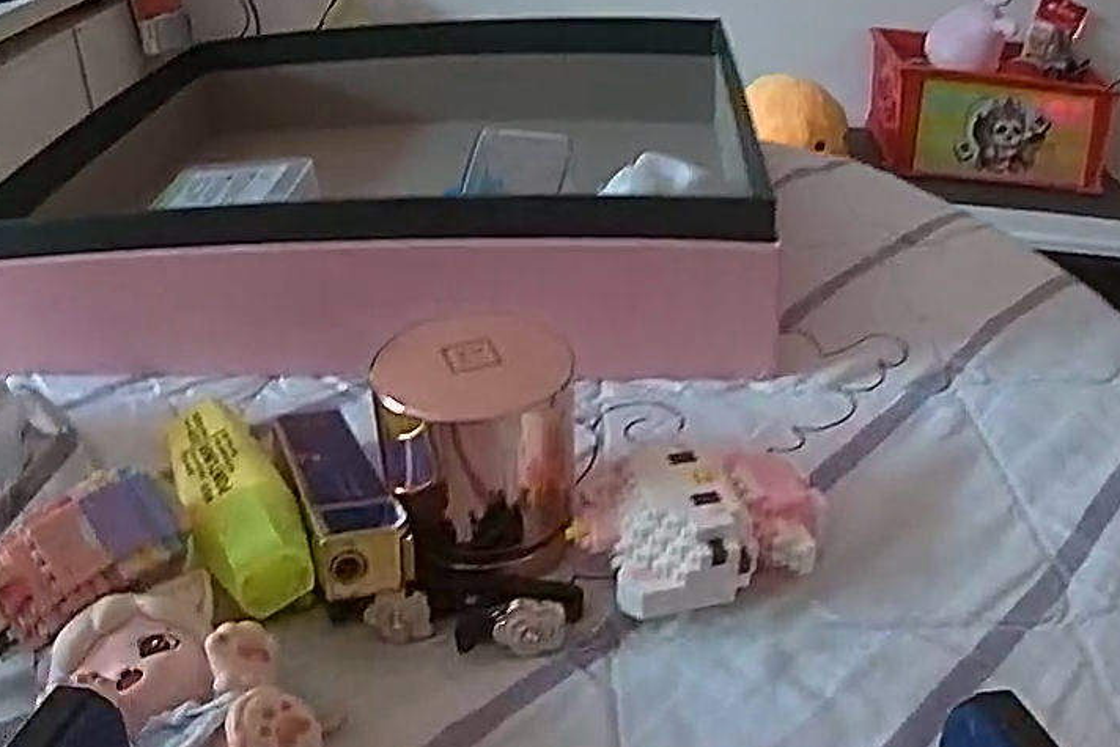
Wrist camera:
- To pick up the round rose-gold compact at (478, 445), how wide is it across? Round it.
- About 4 centimetres across.
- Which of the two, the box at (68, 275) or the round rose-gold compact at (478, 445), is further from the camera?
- The box.
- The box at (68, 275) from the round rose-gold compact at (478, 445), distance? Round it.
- Roughly 17 centimetres.
